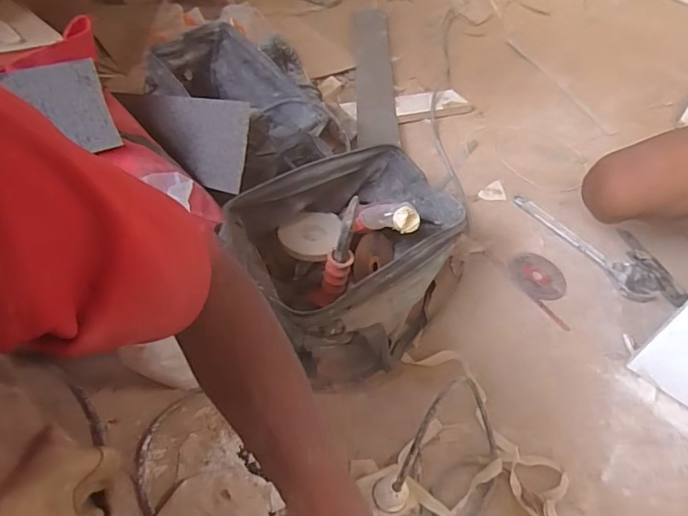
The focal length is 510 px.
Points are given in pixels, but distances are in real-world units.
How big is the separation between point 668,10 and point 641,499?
1.76 m

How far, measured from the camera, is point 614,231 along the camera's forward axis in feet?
3.10

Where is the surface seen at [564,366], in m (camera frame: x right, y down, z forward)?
(0.319, 0.158, 0.738)

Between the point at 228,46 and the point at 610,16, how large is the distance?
1.31 m

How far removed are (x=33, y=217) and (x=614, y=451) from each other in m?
0.71

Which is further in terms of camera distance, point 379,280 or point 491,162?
point 491,162

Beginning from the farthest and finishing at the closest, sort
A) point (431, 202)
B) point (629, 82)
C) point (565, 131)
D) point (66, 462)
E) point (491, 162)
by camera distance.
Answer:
point (629, 82) → point (565, 131) → point (491, 162) → point (431, 202) → point (66, 462)

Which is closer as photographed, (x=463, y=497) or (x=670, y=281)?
(x=463, y=497)

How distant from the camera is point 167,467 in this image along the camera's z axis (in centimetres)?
57.4

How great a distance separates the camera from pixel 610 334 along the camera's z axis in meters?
0.79

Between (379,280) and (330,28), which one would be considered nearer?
(379,280)

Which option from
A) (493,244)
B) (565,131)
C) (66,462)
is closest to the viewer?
(66,462)

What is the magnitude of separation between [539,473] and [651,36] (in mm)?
1498

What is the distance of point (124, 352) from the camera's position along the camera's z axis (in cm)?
56.3

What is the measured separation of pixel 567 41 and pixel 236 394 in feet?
5.00

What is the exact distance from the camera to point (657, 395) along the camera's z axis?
72.1cm

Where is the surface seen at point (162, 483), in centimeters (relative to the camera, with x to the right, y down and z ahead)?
(-20.1, 24.9, 56.4)

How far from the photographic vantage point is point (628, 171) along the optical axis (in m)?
0.75

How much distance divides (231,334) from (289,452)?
0.09 metres

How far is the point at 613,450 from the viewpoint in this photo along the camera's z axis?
661 millimetres

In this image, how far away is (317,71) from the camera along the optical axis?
3.963 ft

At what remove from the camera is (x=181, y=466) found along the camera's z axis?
1.890ft

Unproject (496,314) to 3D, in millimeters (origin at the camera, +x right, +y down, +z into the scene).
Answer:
(233, 86, 777)
